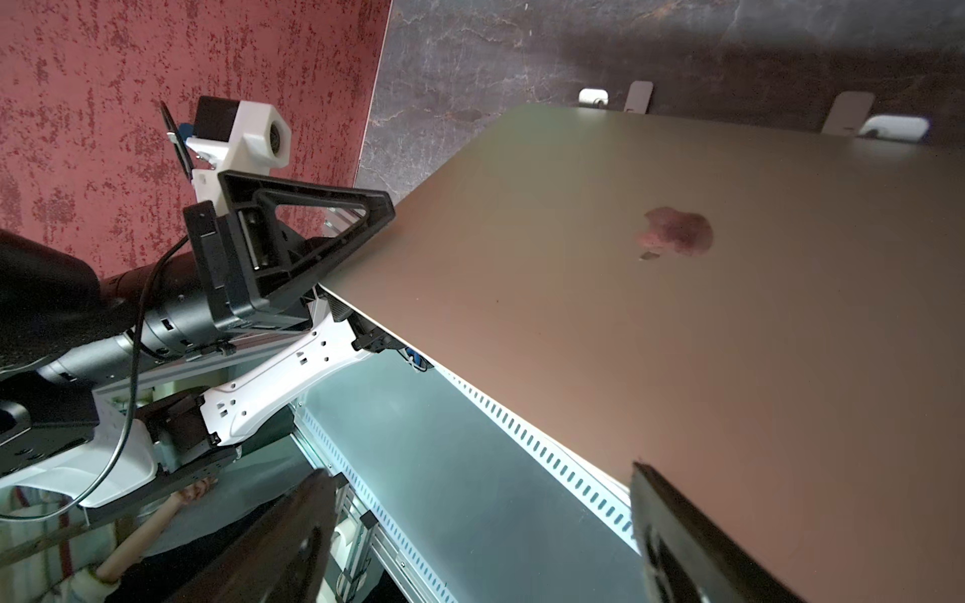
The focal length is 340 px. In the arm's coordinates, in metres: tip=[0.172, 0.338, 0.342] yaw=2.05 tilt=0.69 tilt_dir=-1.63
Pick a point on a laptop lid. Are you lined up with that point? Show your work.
Laptop lid: at (653, 313)
Going straight down, the gripper lands at: (656, 314)
Gap right in the image ~ 0.031 m
Gap up in the image ~ 0.039 m
Image right, in the arm's axes = (cos(yaw), sin(yaw)) = (cos(2.05), sin(2.05)) = (-0.461, 0.887)
Image up, in the arm's axes = (-sin(yaw), cos(yaw)) = (-0.887, -0.461)
Move = gap right * image right + gap up * image up = 0.031 * (-0.461, 0.887) + 0.039 * (-0.887, -0.461) = (-0.049, 0.010) m
Target = tip + move = (0.172, 0.338) + (-0.049, 0.010) = (0.123, 0.348) m
Length of the move = sqrt((-0.049)**2 + 0.010**2) = 0.050 m
Lined up (within 0.02 m)? 0.050 >= 0.02, so no
